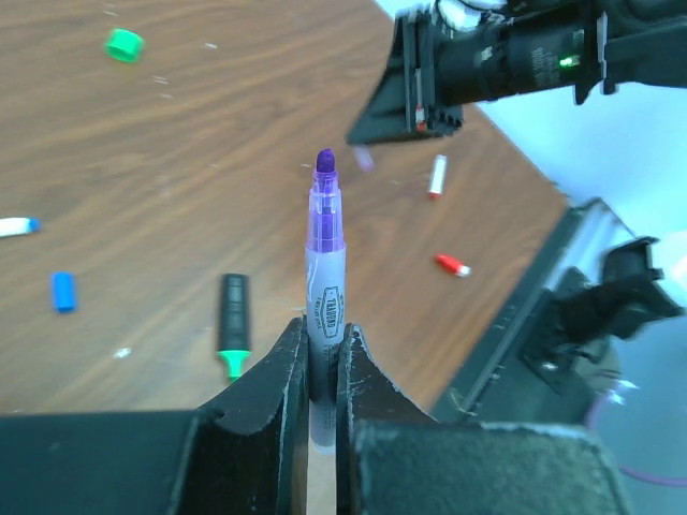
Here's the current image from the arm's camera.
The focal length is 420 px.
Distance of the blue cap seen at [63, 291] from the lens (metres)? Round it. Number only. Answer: 0.32
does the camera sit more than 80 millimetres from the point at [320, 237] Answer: yep
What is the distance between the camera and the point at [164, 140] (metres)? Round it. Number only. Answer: 0.43
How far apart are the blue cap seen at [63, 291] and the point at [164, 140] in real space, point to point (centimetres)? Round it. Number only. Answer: 18
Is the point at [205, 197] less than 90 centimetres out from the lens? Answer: yep
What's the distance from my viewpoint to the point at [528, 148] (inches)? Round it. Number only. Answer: 30
